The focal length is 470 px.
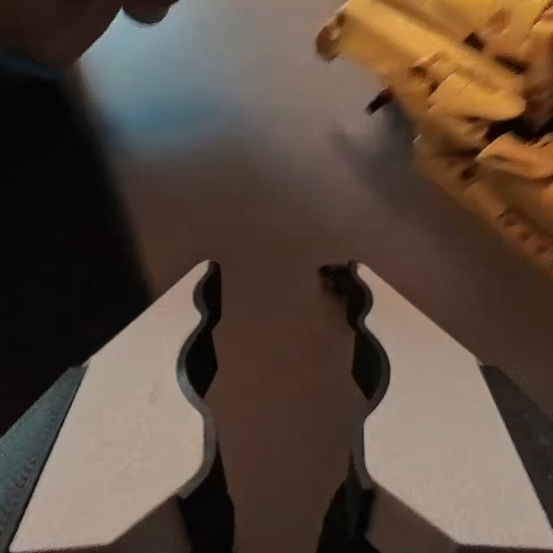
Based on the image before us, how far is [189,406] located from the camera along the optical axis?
8.2 cm

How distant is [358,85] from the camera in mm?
250

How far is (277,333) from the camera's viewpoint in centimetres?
19.9

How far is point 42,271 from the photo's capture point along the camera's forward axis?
0.221 meters

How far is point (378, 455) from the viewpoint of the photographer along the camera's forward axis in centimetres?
7.2

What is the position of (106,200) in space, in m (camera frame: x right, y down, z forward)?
(-0.085, -0.037, 0.246)

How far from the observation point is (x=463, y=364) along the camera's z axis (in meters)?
0.092

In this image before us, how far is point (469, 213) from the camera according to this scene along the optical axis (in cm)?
20.1

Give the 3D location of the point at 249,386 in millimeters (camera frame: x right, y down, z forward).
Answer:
(-11, 46, 191)

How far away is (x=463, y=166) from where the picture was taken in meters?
0.193

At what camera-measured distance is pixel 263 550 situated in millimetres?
161

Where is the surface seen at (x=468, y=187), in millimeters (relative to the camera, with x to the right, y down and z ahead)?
(78, -35, 192)
